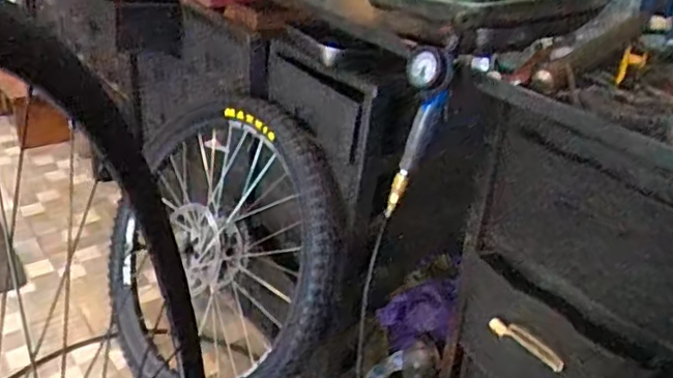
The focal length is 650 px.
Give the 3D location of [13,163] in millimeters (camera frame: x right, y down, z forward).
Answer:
(-1180, -96, 2395)

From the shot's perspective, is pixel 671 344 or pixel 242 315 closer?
pixel 671 344

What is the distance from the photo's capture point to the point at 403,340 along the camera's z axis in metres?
1.41

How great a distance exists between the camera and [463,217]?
1115mm

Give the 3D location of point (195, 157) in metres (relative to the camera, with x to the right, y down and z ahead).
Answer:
(-0.336, -0.074, 1.549)

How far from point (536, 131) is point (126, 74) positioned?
5.305 ft

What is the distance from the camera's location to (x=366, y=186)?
49.97 inches

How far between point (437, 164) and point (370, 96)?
181mm

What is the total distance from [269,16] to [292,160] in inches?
13.86

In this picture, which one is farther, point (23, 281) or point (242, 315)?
point (23, 281)

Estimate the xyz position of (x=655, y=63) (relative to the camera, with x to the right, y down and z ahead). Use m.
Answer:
(0.547, -0.215, 1.101)

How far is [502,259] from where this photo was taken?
998mm

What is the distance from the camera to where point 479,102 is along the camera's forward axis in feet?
3.18

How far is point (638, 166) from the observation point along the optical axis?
80.2cm

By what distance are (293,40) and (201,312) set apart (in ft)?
2.05

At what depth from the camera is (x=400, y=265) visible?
1337 mm

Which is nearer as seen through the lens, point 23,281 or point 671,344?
point 671,344

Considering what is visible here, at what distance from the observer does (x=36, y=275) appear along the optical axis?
182.2 centimetres

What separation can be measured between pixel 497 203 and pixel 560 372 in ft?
0.85

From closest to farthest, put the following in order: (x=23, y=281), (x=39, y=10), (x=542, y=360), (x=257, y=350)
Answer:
(x=542, y=360)
(x=257, y=350)
(x=23, y=281)
(x=39, y=10)

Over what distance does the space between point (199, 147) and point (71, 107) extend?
4.425 feet

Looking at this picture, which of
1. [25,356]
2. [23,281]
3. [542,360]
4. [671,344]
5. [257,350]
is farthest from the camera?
[23,281]

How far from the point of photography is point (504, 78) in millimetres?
939
